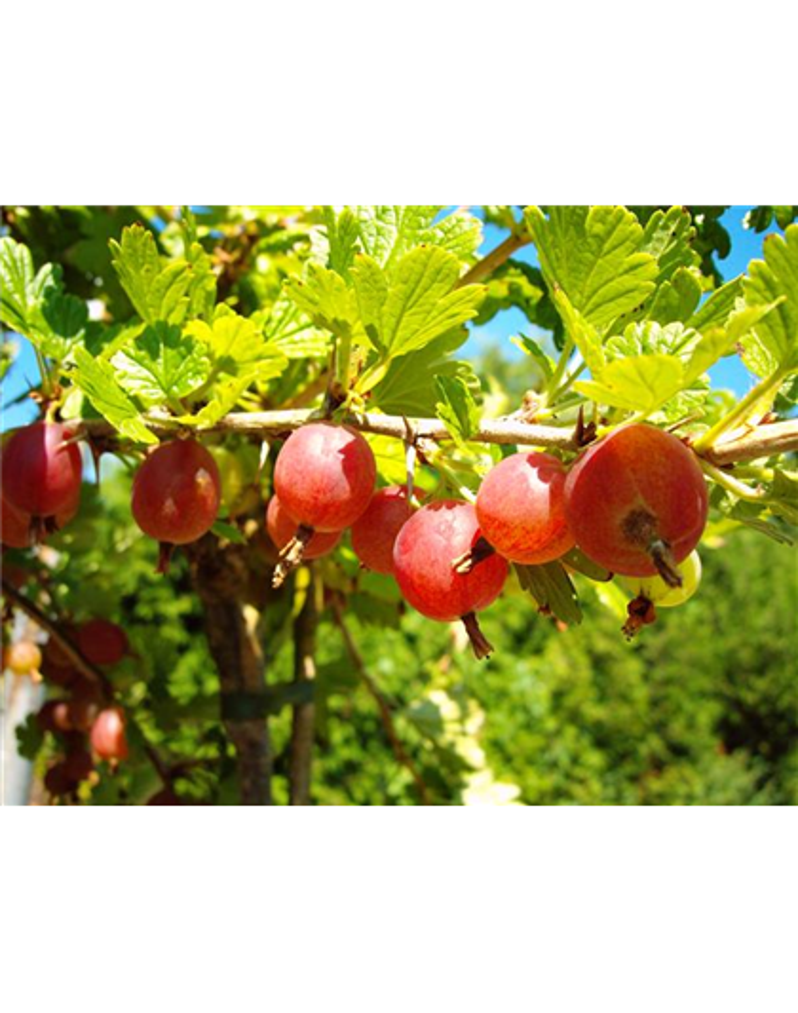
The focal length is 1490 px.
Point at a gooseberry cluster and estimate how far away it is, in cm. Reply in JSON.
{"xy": [504, 519], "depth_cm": 24.7}
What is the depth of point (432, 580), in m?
0.258
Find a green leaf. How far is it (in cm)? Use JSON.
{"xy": [593, 259], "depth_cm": 26.6}
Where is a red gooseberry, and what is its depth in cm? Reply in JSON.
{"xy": [439, 573], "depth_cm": 25.8}
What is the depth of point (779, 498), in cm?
25.3
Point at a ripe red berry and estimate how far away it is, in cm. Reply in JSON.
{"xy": [322, 485], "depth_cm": 26.5}
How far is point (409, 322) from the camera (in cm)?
27.2
